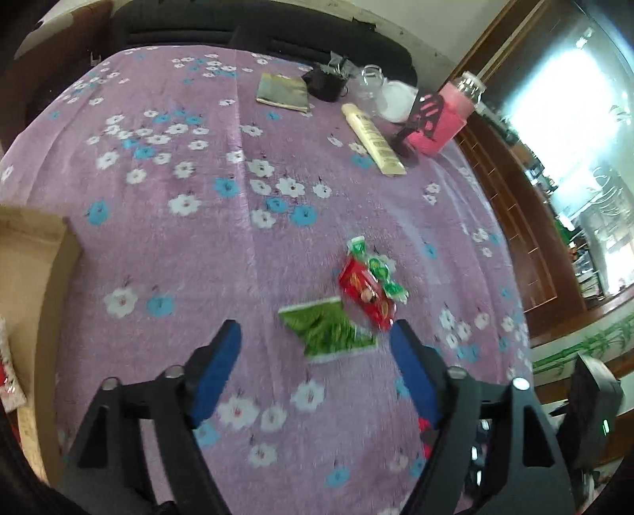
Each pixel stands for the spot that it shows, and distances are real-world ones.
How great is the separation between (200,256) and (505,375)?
374 millimetres

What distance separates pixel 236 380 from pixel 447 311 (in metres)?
0.218

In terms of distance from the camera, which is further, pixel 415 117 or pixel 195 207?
pixel 415 117

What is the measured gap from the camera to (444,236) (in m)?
0.287

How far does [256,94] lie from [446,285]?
360mm

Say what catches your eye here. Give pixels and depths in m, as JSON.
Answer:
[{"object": "green packet", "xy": [329, 332], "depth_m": 0.166}]

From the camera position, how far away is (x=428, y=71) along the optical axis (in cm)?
111.4

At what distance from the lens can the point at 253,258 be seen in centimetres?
18.1

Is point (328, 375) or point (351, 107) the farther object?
point (351, 107)

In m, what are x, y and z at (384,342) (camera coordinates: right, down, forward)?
(0.059, 0.068, 0.192)

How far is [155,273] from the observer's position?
0.146m

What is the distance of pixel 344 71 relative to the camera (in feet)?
1.068

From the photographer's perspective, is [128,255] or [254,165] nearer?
[128,255]

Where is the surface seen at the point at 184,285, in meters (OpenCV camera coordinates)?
(-0.091, 0.016, 0.152)

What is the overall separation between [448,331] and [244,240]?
8.69 inches

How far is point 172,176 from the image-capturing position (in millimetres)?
181

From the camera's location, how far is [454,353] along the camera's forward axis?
0.698 feet

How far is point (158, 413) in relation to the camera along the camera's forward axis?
1.94 inches
